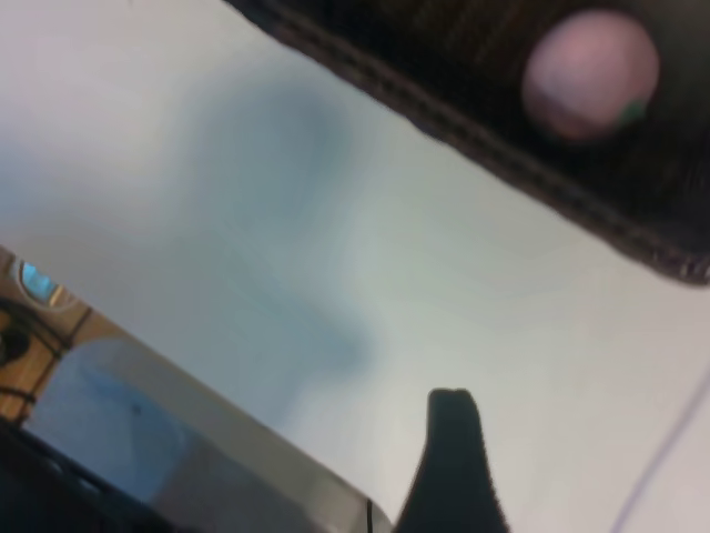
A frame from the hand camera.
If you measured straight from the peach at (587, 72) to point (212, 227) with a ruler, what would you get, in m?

0.261

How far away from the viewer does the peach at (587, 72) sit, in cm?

27.7

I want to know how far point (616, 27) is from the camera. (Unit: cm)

27.3

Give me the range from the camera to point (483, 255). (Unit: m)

0.366

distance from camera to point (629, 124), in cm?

29.9

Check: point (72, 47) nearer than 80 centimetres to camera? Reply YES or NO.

YES

